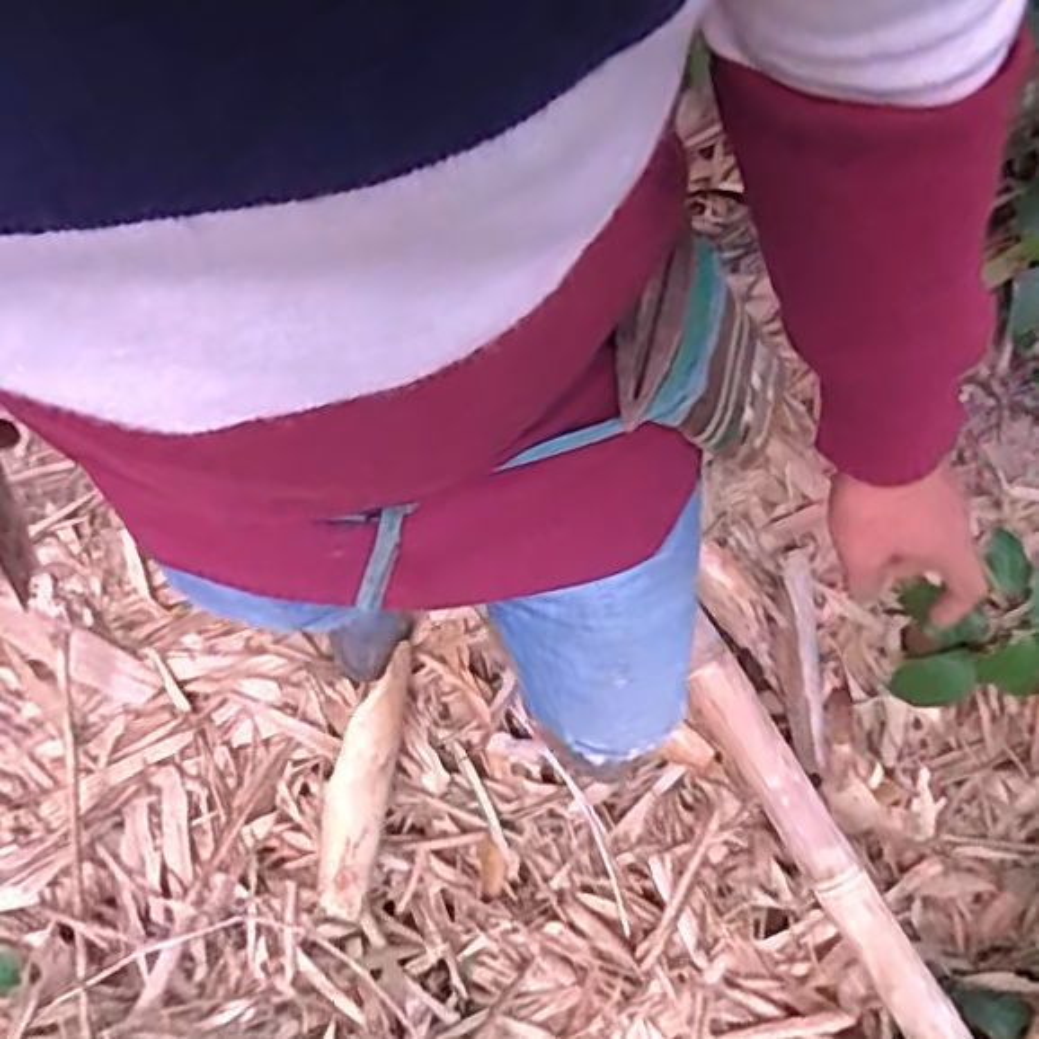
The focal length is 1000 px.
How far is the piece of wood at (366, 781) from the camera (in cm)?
119.5
